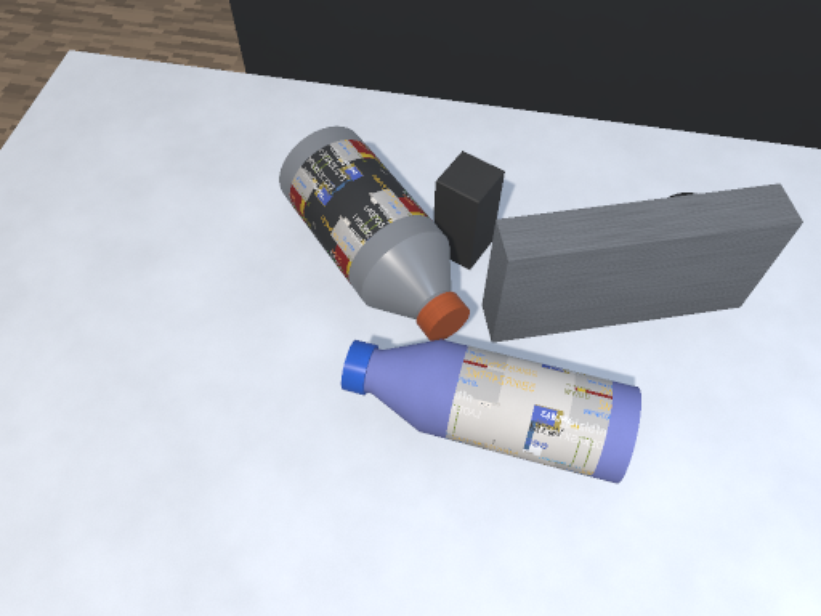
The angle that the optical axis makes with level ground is 58°.
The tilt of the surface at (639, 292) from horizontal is 90°.
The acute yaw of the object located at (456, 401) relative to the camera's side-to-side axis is 16°.
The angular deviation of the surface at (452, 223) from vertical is 0°.
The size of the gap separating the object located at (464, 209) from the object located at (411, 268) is 0.004 metres.
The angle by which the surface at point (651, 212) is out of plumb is 90°.
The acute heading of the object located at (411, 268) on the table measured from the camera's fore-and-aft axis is 34°.
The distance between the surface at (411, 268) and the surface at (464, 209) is 0.054 metres.
